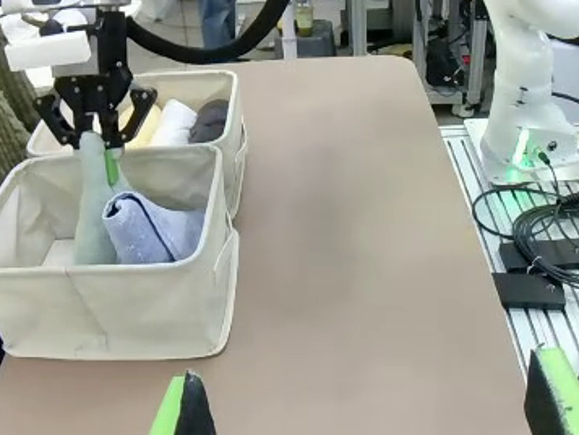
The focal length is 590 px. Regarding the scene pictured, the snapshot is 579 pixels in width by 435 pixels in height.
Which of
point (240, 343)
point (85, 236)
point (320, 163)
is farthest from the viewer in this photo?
point (320, 163)

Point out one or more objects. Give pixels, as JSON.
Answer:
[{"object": "dark roll", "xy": [213, 117]}]

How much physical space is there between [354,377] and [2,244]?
0.442 meters

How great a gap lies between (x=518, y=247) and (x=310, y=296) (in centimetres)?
41.7

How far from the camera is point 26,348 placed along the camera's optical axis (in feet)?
2.077

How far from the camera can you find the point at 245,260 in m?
0.754

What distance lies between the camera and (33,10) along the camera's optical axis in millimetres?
486

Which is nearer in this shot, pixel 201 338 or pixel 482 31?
pixel 201 338

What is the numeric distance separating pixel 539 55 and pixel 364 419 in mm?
755

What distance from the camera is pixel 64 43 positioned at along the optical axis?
1.515 feet

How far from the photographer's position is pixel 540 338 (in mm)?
793

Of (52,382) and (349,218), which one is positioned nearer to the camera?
(52,382)

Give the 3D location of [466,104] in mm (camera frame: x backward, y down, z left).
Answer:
(-2773, -554, -869)

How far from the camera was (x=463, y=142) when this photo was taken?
1.206 m

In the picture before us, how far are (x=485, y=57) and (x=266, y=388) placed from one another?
2.572 metres

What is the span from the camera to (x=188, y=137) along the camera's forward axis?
34.33 inches

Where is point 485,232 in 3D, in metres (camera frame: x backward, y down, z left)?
(-0.979, 0.027, -0.339)

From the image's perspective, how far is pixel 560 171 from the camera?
41.61 inches
